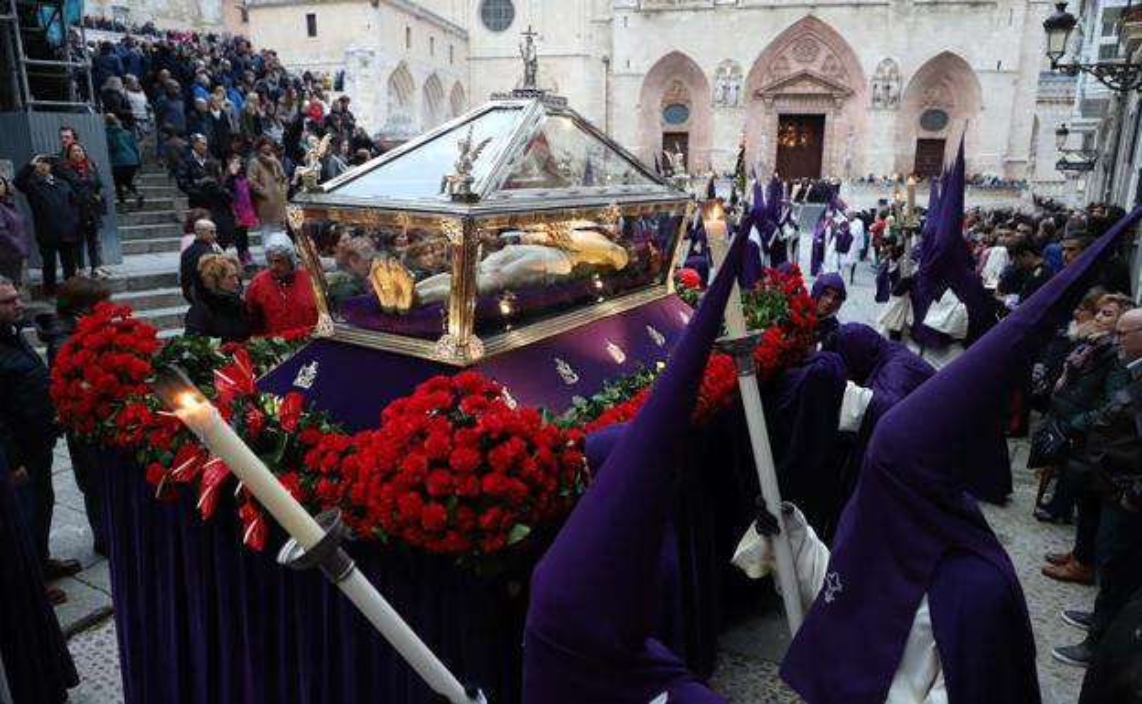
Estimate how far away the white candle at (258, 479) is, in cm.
123.9
